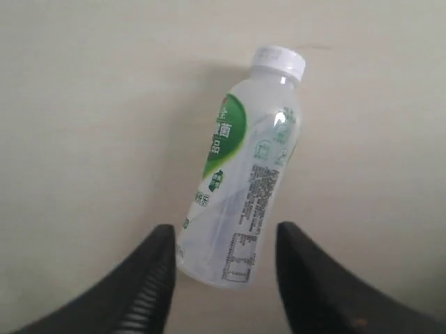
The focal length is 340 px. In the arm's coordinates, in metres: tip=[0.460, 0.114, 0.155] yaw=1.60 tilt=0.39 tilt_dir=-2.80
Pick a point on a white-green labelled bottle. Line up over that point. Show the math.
White-green labelled bottle: at (244, 173)
Where the gripper would land: (242, 205)
Error right in the picture ≈ 0.001 m
Error up in the picture ≈ 0.022 m
Picture right, in the arm's axes = (cos(yaw), sin(yaw)) = (cos(1.60), sin(1.60)) = (-0.029, 1.000)
Picture up, in the arm's axes = (-sin(yaw), cos(yaw)) = (-1.000, -0.029)
Move = error right × picture right + error up × picture up = 0.001 × (-0.029, 1.000) + 0.022 × (-1.000, -0.029) = (-0.022, 0.000) m
Target = tip + move = (0.460, 0.114) + (-0.022, 0.000) = (0.438, 0.114) m
Length of the move = √((-0.022)² + 0.000²) = 0.022 m
Lined up already (within 0.02 m)? 0.022 ≥ 0.02, so no
